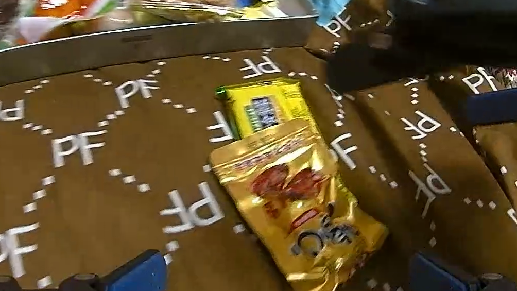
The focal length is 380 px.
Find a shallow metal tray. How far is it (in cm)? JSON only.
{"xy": [121, 46], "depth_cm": 25.4}
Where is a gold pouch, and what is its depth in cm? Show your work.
Location: (301, 211)
Endpoints: (256, 236), (343, 181)
Apparent size = √((343 - 256)² + (236 - 181)²) = 103 px
Physical size ≈ 5.4 cm
Depth = focal length · physical size / apparent size = 380 · 5.4 / 103 = 19.9 cm
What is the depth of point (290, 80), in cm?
27.4
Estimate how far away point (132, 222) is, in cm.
17.3
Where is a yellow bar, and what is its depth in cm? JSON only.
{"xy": [265, 108], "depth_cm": 24.0}
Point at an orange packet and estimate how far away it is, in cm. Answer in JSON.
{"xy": [64, 2], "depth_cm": 22.9}
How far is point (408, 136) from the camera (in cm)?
25.7
